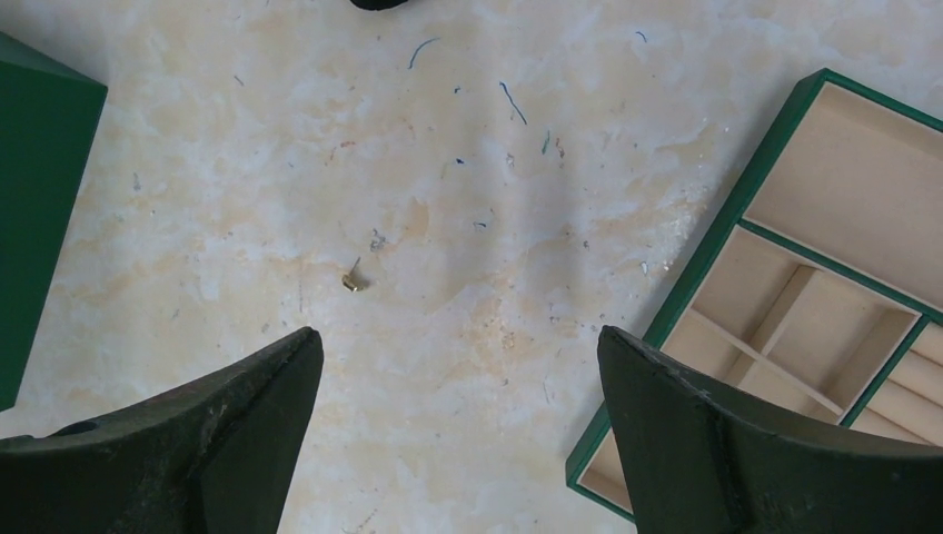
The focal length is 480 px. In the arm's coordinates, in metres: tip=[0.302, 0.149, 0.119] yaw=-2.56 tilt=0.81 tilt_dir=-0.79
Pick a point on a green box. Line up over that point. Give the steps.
Green box: pixel (50, 99)
Spot straight below the gripper: (502, 294)
Gap right in the picture ≈ -0.238 m
Gap up in the picture ≈ 0.101 m
Picture right, in the arm's axes = (cos(yaw), sin(yaw)) = (cos(-2.56), sin(-2.56)) = (-0.836, -0.549)
Picture up, in the arm's axes = (-sin(yaw), cos(yaw)) = (0.549, -0.836)
Move = gap right * picture right + gap up * picture up = -0.238 * (-0.836, -0.549) + 0.101 * (0.549, -0.836) = (0.254, 0.046) m
New position = tip + move = (0.302, 0.149) + (0.254, 0.046) = (0.556, 0.195) m
Distance to move = sqrt(0.254^2 + 0.046^2) = 0.258 m
Lined up to begin with (within 0.02 m)? 0.258 >= 0.02, so no
